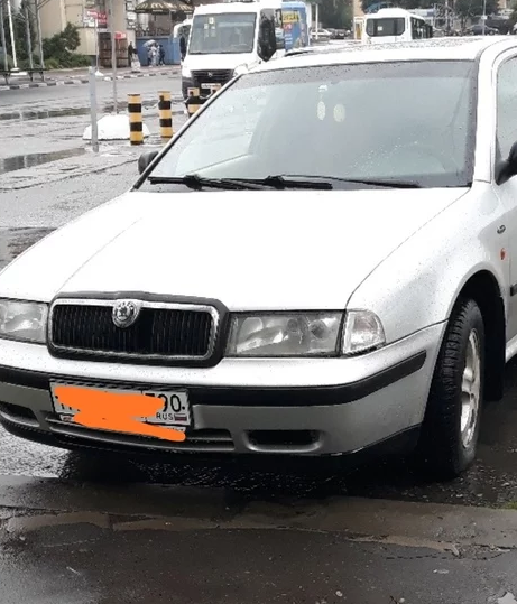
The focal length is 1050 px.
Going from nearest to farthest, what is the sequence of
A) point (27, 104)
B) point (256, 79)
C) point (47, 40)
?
point (256, 79)
point (27, 104)
point (47, 40)

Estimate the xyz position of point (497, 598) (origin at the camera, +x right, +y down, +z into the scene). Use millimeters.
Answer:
(737, 917, 3234)

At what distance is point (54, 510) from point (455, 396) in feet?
5.25

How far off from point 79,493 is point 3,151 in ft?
48.9

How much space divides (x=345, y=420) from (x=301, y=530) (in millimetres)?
507

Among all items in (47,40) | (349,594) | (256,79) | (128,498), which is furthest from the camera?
(47,40)

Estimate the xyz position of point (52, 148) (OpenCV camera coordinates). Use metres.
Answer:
(-3.61, -2.69, 18.36)

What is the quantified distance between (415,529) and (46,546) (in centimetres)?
132

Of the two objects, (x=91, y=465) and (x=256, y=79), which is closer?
(x=91, y=465)

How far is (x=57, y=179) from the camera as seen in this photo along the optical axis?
13967mm

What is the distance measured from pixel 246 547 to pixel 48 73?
53.1 metres

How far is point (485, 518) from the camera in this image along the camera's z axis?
3.78m

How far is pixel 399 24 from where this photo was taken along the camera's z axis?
45.8 m

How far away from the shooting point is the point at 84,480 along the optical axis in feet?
14.3

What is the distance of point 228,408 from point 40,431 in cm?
85

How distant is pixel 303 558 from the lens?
354cm

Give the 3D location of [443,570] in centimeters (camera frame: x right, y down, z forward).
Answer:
(60, 88, 342)

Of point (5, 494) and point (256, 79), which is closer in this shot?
point (5, 494)

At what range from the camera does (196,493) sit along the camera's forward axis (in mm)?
4144

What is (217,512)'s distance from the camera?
395cm

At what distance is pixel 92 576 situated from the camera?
350 centimetres

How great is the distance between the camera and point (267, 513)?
3.92 m

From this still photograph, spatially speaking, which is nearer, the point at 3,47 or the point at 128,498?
the point at 128,498
